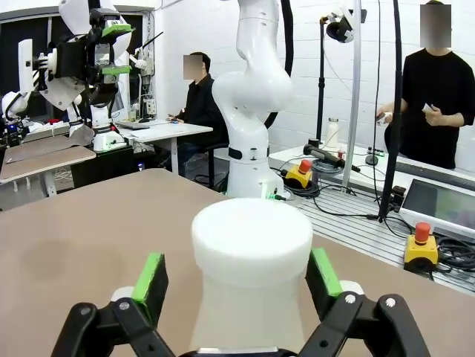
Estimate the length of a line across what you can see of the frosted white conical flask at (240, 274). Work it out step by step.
Physical size ~ 4.1 cm
Edges: (202, 273), (302, 276)
Size in pixels = sqrt((302 - 202)**2 + (276 - 273)**2) = 100 px
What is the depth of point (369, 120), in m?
2.292
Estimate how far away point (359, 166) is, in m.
1.048
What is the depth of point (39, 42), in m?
2.945
